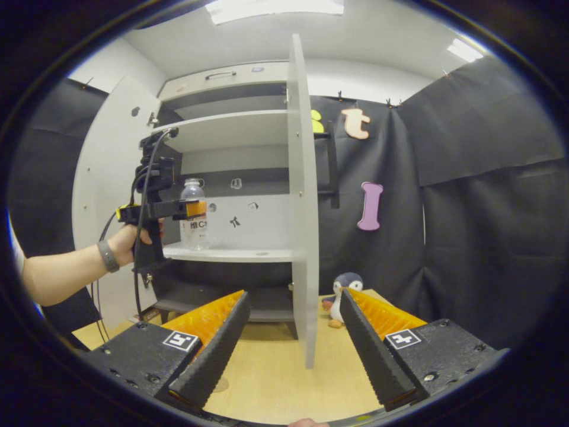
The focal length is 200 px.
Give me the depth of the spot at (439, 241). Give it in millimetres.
roughly 844 millimetres
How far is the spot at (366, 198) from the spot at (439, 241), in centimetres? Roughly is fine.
roughly 56 centimetres
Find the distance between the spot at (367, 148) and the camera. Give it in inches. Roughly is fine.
roughly 40 inches
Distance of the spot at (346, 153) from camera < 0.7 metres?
no
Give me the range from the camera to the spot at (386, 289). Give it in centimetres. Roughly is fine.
roughly 102 centimetres
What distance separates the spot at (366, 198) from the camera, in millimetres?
roughly 1024 millimetres
